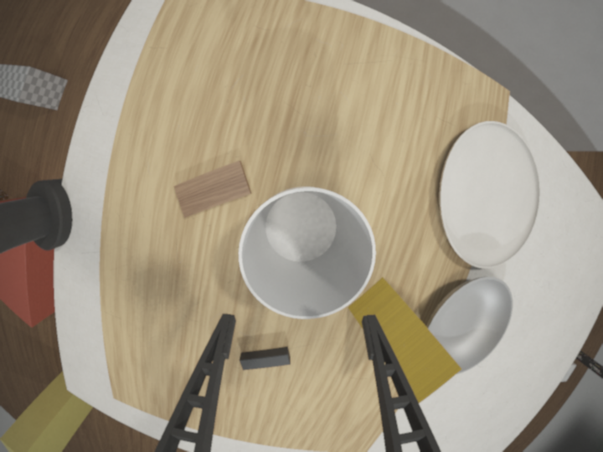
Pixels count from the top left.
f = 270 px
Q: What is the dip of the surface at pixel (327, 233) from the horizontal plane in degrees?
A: 0°.
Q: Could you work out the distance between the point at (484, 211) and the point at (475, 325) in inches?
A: 6 inches.
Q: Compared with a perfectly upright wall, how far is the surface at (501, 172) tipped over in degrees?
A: 90°.
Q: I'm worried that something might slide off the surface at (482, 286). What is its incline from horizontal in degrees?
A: 40°.
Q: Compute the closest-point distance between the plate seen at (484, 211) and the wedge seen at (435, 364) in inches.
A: 3 inches.
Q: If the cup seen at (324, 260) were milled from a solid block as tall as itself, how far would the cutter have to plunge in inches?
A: 4 inches.
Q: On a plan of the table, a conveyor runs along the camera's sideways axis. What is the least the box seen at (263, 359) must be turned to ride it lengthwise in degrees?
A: 10°.
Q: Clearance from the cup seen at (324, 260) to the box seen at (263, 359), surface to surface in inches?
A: 4 inches.
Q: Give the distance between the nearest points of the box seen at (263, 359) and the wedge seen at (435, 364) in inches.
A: 3 inches.
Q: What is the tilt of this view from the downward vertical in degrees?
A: 11°.
